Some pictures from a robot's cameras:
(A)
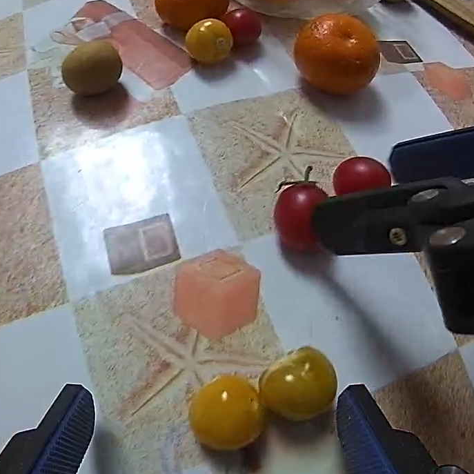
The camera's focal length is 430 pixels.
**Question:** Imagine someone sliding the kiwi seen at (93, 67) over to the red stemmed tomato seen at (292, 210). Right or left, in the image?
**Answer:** right

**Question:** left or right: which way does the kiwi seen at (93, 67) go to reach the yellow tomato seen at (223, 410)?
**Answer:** right

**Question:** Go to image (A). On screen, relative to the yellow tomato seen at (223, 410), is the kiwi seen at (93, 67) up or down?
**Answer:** up

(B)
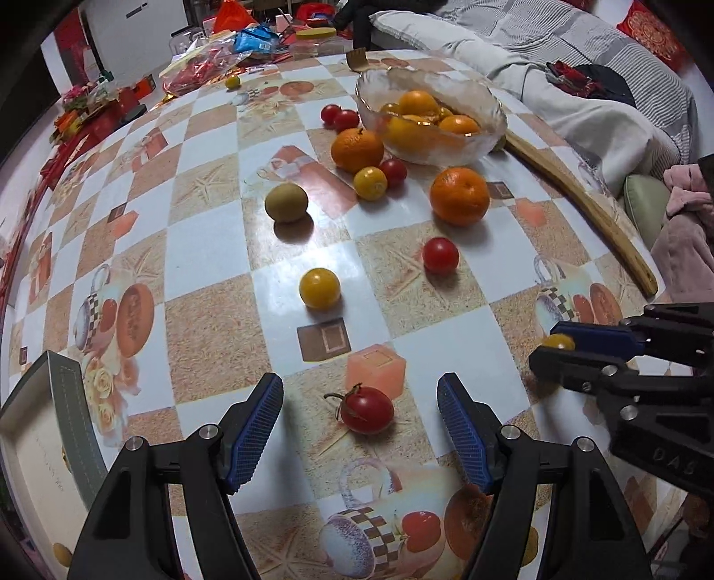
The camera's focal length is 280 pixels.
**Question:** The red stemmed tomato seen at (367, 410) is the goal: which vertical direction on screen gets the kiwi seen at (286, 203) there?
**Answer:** down

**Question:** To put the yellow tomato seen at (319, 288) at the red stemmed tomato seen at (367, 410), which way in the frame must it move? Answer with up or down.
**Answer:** down

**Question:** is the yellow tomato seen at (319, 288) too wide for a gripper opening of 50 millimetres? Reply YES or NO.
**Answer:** NO

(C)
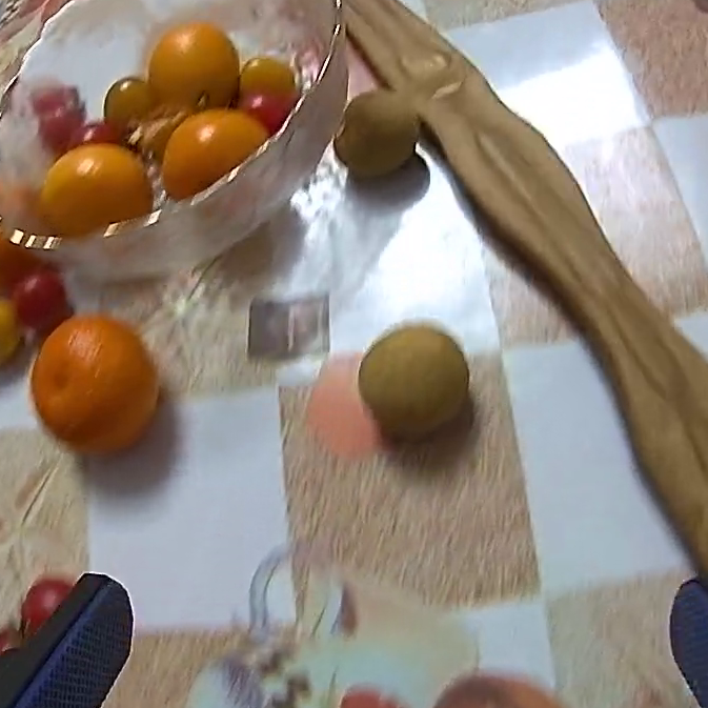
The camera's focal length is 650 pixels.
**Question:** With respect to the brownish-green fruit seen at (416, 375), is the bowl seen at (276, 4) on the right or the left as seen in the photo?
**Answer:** left

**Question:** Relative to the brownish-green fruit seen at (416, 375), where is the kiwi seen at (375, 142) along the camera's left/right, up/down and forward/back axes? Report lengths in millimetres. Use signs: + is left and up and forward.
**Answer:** (11, 70, 30)

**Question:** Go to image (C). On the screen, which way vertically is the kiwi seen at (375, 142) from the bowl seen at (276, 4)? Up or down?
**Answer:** down

